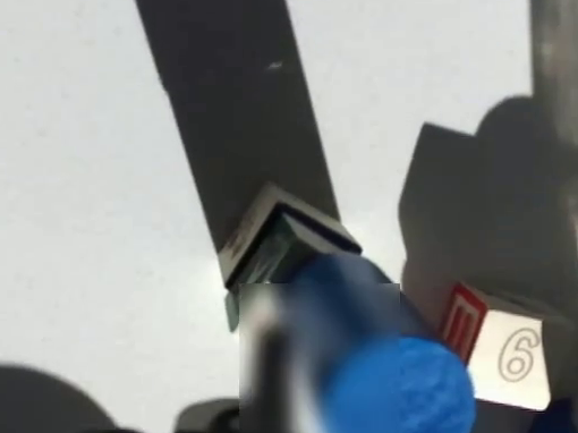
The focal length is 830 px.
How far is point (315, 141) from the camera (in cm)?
25.4
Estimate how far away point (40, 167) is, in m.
0.245
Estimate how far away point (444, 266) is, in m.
0.273
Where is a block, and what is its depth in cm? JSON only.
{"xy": [492, 334], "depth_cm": 24.9}
